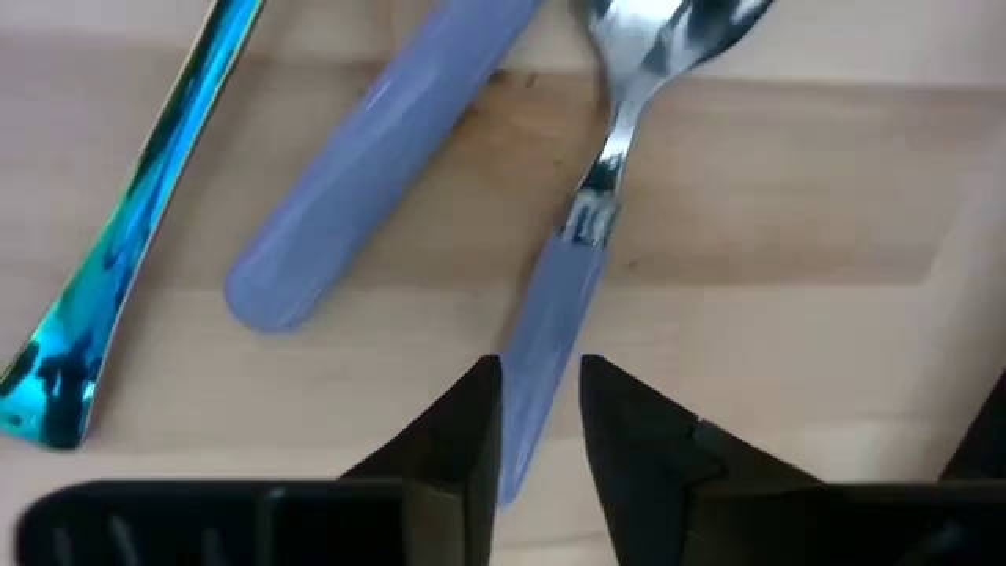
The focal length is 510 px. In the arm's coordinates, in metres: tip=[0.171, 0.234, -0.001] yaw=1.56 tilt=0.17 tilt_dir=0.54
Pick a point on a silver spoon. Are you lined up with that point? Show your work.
Silver spoon: at (585, 236)
Spot straight below the gripper: (544, 358)
Error right in the picture: about 0.009 m
Error up in the picture: about 0.027 m
Picture right, in the arm's axes = (cos(yaw), sin(yaw)) = (cos(1.56), sin(1.56)) = (0.011, 1.000)
Picture up, in the arm's axes = (-sin(yaw), cos(yaw)) = (-1.000, 0.011)
Move = error right * picture right + error up * picture up = 0.009 * (0.011, 1.000) + 0.027 * (-1.000, 0.011) = (-0.027, 0.009) m
Goal = tip + move = (0.171, 0.234) + (-0.027, 0.009) = (0.144, 0.243) m
Length of the move = sqrt((-0.027)^2 + 0.009^2) = 0.028 m
Lined up (within 0.02 m)? 0.028 >= 0.02, so no
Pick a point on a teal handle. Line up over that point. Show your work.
Teal handle: at (143, 206)
Spot straight below the gripper: (544, 358)
Error right in the picture: about -0.073 m
Error up in the picture: about 0.037 m
Picture right, in the arm's axes = (cos(yaw), sin(yaw)) = (cos(1.56), sin(1.56)) = (0.011, 1.000)
Picture up, in the arm's axes = (-sin(yaw), cos(yaw)) = (-1.000, 0.011)
Move = error right * picture right + error up * picture up = -0.073 * (0.011, 1.000) + 0.037 * (-1.000, 0.011) = (-0.038, -0.073) m
Goal = tip + move = (0.171, 0.234) + (-0.038, -0.073) = (0.133, 0.161) m
Length of the move = sqrt((-0.038)^2 + (-0.073)^2) = 0.082 m
Lined up before moving (within 0.02 m)? 0.082 >= 0.02, so no
